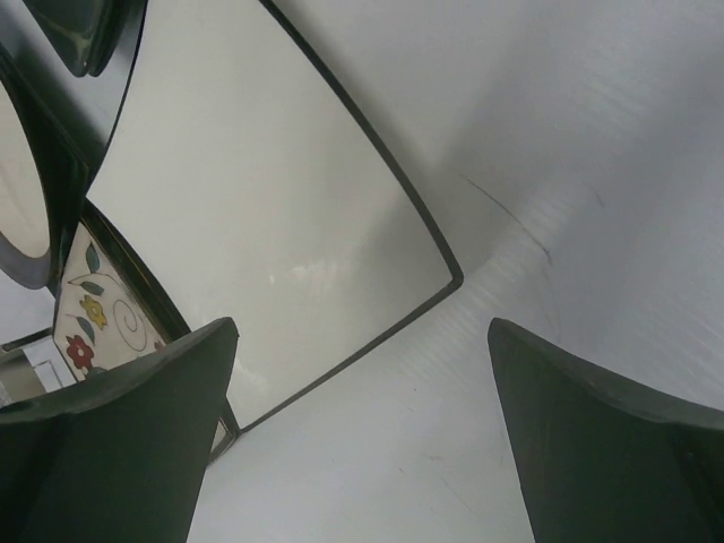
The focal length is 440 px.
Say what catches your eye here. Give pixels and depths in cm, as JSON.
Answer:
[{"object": "white plate", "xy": [260, 204], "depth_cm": 23.5}]

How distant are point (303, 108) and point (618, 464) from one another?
0.178 meters

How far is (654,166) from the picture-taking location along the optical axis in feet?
0.461

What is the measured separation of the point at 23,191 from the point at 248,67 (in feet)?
1.075

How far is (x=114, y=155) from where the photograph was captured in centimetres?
29.5

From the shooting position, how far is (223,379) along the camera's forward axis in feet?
0.452

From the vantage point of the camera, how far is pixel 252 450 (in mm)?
354

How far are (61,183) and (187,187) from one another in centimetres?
13.6

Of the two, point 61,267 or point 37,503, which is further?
point 61,267

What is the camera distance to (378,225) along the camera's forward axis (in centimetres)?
19.6

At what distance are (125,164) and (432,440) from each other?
0.261m

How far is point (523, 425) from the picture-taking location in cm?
11.9

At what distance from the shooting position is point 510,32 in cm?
14.8

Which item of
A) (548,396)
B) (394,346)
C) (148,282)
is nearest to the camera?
(548,396)

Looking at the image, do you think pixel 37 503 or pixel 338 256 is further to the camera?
pixel 338 256

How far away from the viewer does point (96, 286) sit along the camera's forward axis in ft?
1.230

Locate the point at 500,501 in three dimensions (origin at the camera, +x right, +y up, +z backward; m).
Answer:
(0.071, -0.116, -0.226)

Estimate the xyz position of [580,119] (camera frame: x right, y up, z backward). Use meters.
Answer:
(0.073, 0.053, -0.146)
